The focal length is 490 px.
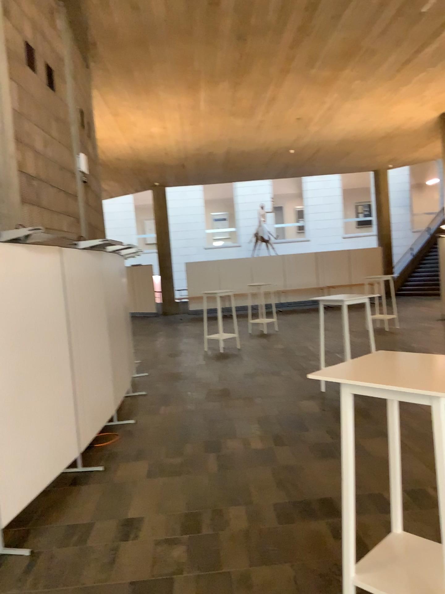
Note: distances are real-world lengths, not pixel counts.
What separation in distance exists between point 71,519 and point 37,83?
12.2 feet

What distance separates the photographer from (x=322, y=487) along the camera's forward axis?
351 centimetres

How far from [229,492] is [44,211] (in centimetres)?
295

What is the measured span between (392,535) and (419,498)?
3.33ft

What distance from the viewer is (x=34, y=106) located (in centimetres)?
447

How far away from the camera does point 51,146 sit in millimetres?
4898

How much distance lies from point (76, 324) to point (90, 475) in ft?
4.25

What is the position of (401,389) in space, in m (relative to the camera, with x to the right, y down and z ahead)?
(0.66, 0.36, 1.80)

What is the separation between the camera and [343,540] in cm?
203

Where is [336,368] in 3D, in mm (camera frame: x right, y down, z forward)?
(475, 325, 2041)

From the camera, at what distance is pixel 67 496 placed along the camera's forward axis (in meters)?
3.68

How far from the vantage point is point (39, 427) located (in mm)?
3566

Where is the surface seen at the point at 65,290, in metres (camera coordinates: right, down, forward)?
(-1.35, 0.00, 4.25)

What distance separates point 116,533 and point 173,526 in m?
0.37

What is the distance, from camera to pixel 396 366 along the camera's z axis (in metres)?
2.08

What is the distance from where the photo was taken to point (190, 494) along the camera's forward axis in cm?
358

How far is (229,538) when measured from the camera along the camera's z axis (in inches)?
117
